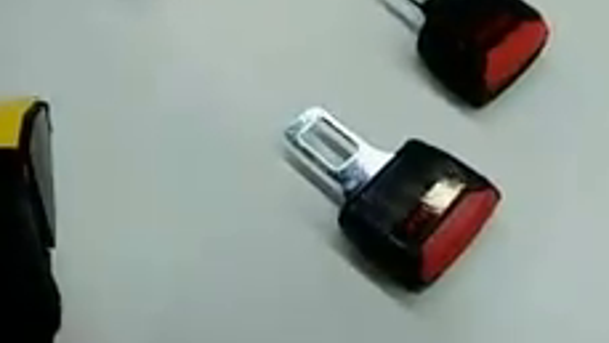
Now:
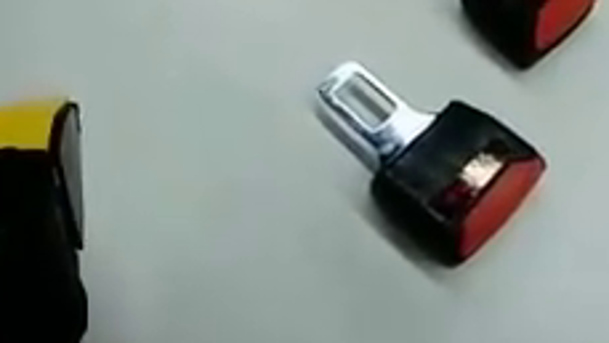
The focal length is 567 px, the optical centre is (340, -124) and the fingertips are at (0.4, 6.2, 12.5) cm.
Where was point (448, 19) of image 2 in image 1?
[404, 66]
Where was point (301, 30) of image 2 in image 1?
[268, 81]
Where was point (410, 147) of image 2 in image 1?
[372, 182]
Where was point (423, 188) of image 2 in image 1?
[384, 218]
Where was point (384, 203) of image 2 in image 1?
[351, 235]
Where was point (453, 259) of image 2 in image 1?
[417, 284]
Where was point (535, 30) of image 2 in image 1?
[486, 73]
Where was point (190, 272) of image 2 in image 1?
[172, 305]
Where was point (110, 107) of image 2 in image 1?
[92, 154]
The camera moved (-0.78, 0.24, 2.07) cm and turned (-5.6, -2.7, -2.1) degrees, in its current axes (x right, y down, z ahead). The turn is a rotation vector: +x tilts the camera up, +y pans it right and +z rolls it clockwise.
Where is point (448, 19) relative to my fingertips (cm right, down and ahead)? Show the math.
Same point in image 1: (404, 66)
Lens distortion: small
Without the rotation = (404, 66) rotated by (5.6, 2.7, 2.1) degrees = (423, 10)
Shift in x = 423 - 448 = -25 px
Pixels from centre = 423 - 340 = 83 px
Depth = (focal length · move right - pixels from centre · move ahead) / shift = (567 · (-0.78) - 83 · 2.07) / (-25) = (-442.26 - 171.81) / (-25) = -614.07 / (-25) = 24.6 cm
Right of the camera ≈ 4.9 cm
Down from the camera ≈ 6.5 cm
From the fingertips = (right, down, depth) - fingertips = (4.9, 6.5, 24.6) - (0.4, 6.2, 12.5) = (4.5, 0.3, 12.1) cm
Is that point where the fingertips would close? no
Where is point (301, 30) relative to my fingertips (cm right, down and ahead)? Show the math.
Same point in image 1: (268, 81)
Lens distortion: too large to triangulate
Estimated depth ≈ 24.4 cm
Right of the camera ≈ -1.7 cm
Down from the camera ≈ 6.8 cm
From the fingertips = (right, down, depth) - fingertips = (-1.7, 6.8, 24.4) - (0.4, 6.2, 12.5) = (-2.1, 0.6, 11.9) cm
Is that point where the fingertips would close? no
